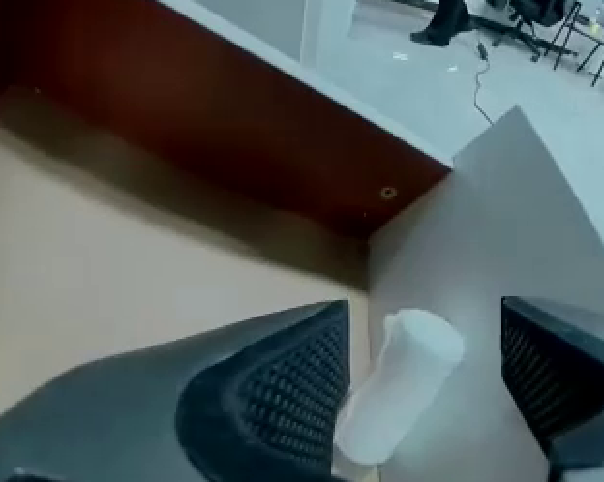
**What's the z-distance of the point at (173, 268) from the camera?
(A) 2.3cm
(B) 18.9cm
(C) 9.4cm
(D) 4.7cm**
B

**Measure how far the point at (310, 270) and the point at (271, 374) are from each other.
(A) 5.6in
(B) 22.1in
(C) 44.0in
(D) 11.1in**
A

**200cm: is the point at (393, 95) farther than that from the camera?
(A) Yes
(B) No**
B

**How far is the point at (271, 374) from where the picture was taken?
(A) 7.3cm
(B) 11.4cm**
A

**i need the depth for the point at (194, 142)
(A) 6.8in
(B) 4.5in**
A

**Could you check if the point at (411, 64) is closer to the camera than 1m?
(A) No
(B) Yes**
A

